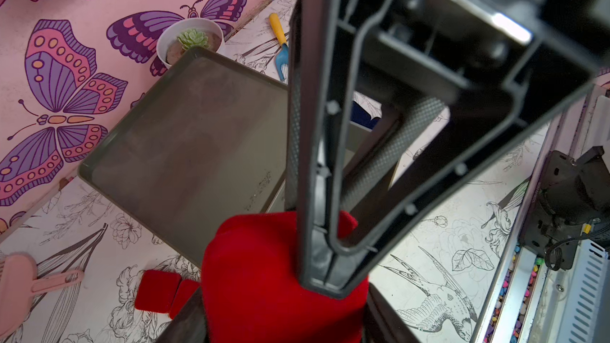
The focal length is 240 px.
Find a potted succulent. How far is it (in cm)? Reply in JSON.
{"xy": [193, 32], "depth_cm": 46.3}
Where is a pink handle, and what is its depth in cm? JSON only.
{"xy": [54, 282], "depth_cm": 40.6}
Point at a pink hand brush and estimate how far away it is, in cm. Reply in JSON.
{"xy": [1, 288], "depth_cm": 39.9}
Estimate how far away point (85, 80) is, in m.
0.450
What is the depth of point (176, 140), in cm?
26.5
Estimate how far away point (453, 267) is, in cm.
39.3
